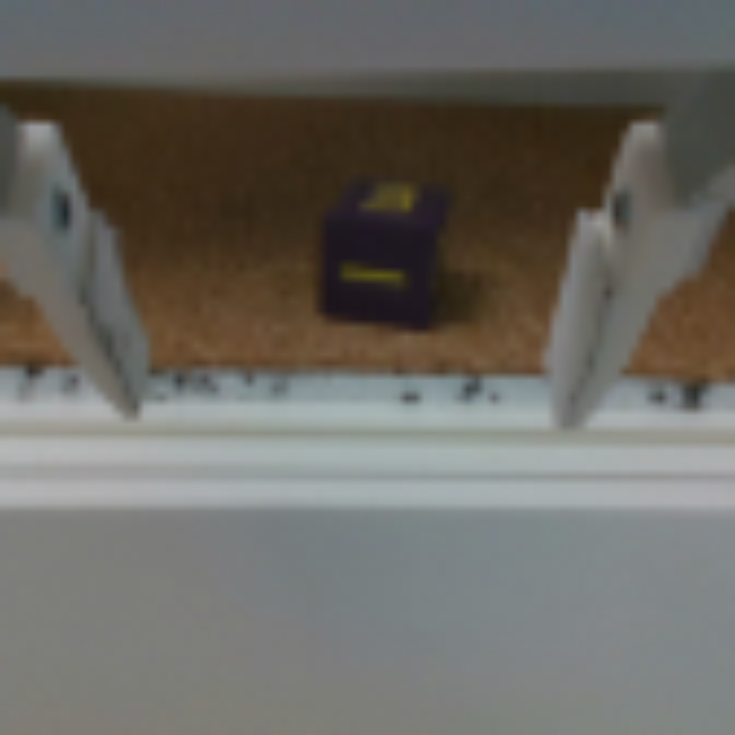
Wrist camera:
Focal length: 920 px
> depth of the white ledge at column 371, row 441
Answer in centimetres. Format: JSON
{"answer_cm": 25.2}
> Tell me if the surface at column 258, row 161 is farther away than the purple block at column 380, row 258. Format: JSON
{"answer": true}
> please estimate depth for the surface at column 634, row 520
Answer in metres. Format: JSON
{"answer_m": 0.228}
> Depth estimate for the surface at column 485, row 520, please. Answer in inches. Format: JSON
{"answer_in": 8.9}
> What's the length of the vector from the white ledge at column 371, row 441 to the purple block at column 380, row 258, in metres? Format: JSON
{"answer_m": 0.057}
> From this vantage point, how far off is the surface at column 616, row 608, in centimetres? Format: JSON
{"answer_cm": 20.5}
